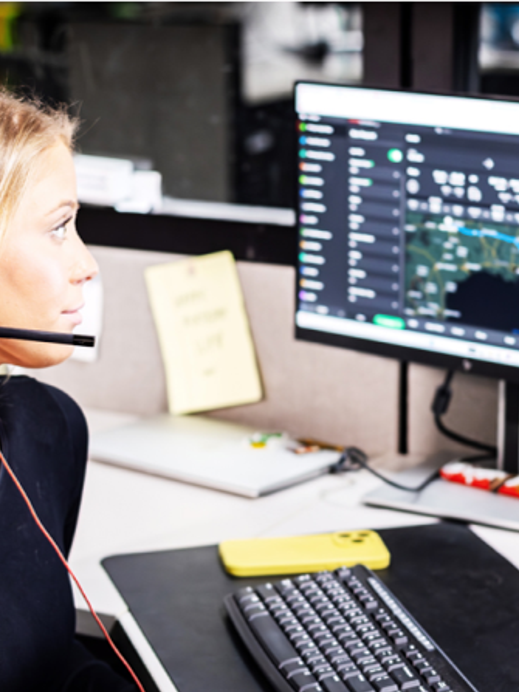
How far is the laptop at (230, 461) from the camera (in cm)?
159.0
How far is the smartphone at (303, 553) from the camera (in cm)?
127.6
